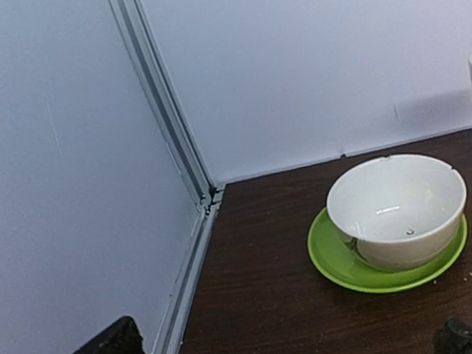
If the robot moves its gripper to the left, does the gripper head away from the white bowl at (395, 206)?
yes
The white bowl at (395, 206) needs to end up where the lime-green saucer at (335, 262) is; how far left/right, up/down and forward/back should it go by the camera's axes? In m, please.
left: 0.061 meters, then down: 0.048 meters, then back: 0.018 meters
